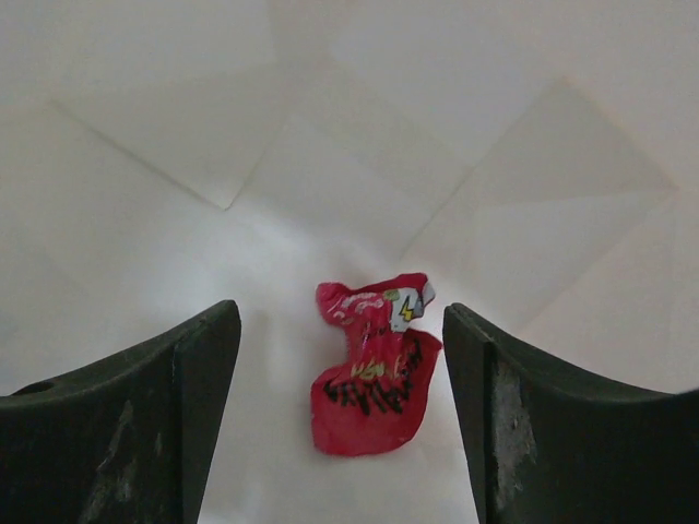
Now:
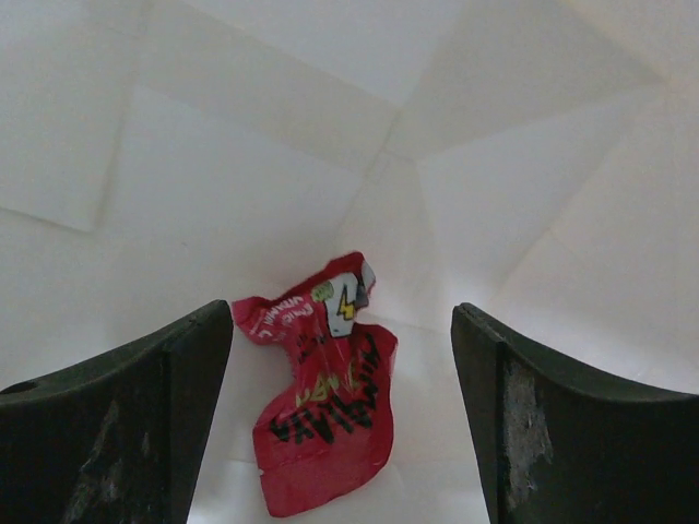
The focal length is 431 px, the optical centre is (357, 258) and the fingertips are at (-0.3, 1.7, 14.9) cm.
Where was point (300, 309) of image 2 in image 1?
[373, 301]
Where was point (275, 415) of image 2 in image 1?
[330, 379]
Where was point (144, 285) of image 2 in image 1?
[257, 257]
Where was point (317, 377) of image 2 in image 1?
[371, 359]
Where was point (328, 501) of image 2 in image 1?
[360, 455]
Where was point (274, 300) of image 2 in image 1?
[354, 290]
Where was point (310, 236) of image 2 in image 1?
[386, 249]
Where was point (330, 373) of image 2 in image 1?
[379, 361]
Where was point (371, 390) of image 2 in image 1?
[408, 385]
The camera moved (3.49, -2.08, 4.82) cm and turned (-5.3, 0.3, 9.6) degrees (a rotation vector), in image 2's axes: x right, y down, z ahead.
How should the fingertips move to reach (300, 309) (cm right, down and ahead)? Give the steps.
In image 1: (373, 301)
Lens distortion: small
Corrected for the turn = (373, 301) rotated by (5.3, -0.3, -9.6) degrees = (374, 258)
Shift in x = 374 - 300 = 74 px
Pixels from centre = 374 - 357 = 17 px
Depth = (focal length × move right - pixels from centre × move ahead) / shift = (431 × 3.49 - 17 × 4.82) / 74 = (1504.19 - 81.94) / 74 = 1422.25 / 74 = 19.2 cm
Right of the camera = (x - centre x) × depth / focal length = (300 - 357) × 19.2 / 431 = -2.5 cm
Down from the camera = (y - centre y) × depth / focal length = (309 - 258) × 19.2 / 431 = 2.3 cm
Offset = (right, down, depth) - fingertips = (-2.5, 2.3, 19.2) - (-0.3, 1.7, 14.9) = (-2.2, 0.6, 4.3) cm
Between the fingers? no
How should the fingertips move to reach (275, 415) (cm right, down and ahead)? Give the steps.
In image 1: (330, 379)
Lens distortion: small
Corrected for the turn = (330, 379) rotated by (5.3, -0.3, -9.6) degrees = (345, 340)
Shift in y = 340 - 415 = -75 px
Pixels from centre = 340 - 258 = 82 px
Depth = (focal length × move down - pixels from centre × move ahead) / shift = (431 × (-2.08) - 82 × 4.82) / (-75) = (-896.48 - 395.24) / (-75) = -1291.72 / (-75) = 17.2 cm
Right of the camera = (x - centre x) × depth / focal length = (275 - 357) × 17.2 / 431 = -3.3 cm
Down from the camera = (y - centre y) × depth / focal length = (415 - 258) × 17.2 / 431 = 6.3 cm
Offset = (right, down, depth) - fingertips = (-3.3, 6.3, 17.2) - (-0.3, 1.7, 14.9) = (-3.0, 4.6, 2.3) cm
Between the fingers? no
